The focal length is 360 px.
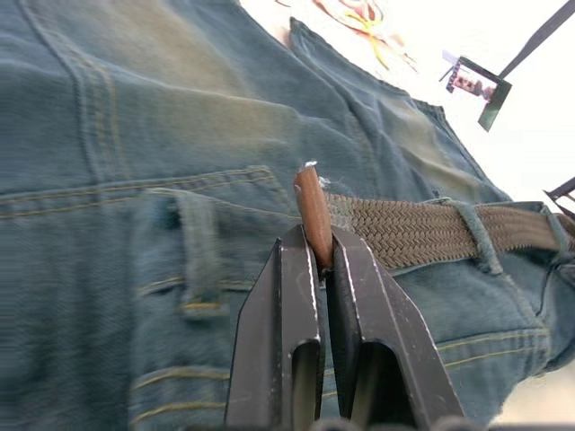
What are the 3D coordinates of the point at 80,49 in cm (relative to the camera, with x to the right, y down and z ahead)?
(-10.9, -8.5, 18.6)

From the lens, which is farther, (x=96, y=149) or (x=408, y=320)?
(x=96, y=149)

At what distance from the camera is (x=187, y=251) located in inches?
5.17

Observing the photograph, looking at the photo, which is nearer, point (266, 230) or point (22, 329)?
point (22, 329)

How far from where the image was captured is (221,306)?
0.125 m

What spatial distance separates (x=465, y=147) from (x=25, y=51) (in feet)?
1.704

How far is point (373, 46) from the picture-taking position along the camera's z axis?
22.88 inches

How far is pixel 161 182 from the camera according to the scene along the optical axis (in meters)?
0.156

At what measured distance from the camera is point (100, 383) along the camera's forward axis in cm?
9.9

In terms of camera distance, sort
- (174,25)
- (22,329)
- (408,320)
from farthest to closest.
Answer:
1. (174,25)
2. (22,329)
3. (408,320)

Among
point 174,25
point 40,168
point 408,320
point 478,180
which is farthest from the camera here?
point 478,180

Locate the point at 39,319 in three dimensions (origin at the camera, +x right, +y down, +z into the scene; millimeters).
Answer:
(-71, 31, 100)

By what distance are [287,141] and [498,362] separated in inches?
6.97

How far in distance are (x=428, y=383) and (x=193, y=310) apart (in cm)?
8.3

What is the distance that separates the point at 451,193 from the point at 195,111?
247 millimetres

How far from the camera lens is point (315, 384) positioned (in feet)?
0.207

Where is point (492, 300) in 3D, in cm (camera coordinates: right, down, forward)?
(12.3, 5.3, 20.9)

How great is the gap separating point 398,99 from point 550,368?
1.039 feet

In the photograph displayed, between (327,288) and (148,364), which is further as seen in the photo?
(148,364)

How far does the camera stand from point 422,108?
0.480 metres

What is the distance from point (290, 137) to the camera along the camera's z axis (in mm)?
238

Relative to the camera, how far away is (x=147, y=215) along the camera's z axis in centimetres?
13.9

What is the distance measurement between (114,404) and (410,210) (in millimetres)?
150
